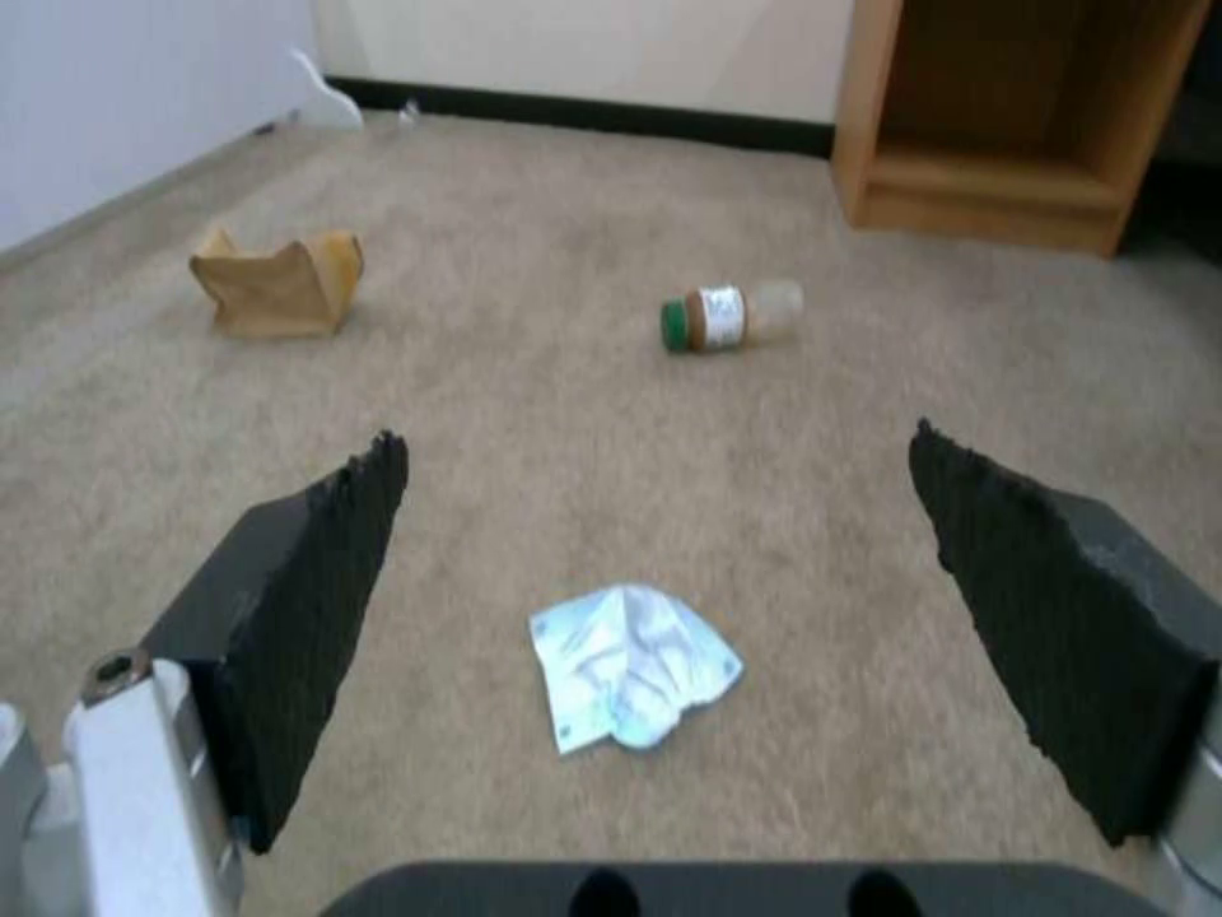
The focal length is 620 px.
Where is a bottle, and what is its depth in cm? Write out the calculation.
Position in the image: (714, 316)
Edge pixels: (660, 324), (802, 309)
Size in the image = sqrt((802 - 660)^2 + (324 - 309)^2) = 143 px
Actual size ≈ 17.3 cm
Distance = focal length * actual size / size in the image = 620 * 17.3 / 143 = 75.0 cm
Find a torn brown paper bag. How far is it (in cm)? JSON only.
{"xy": [294, 291], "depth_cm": 68.0}
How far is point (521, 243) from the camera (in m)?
0.91
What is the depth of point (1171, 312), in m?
0.83
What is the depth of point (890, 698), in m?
0.42
